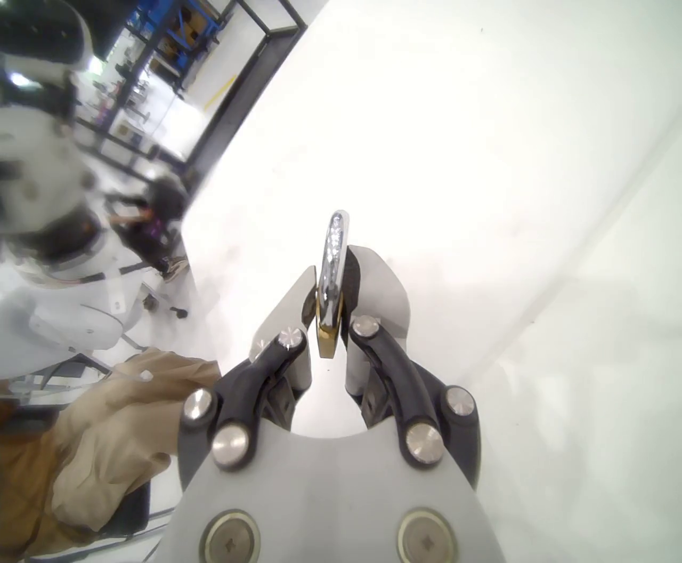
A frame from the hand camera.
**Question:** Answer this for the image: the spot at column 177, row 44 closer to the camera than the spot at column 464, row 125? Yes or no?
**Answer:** no

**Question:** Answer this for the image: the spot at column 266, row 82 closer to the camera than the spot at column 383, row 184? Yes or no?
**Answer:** no

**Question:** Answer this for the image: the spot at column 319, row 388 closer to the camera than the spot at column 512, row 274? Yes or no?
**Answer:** no

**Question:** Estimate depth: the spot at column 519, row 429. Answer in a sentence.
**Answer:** The depth of the spot at column 519, row 429 is 106 mm.

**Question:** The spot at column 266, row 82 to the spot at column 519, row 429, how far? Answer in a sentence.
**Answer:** The Euclidean distance from the spot at column 266, row 82 to the spot at column 519, row 429 measures 1139 mm.

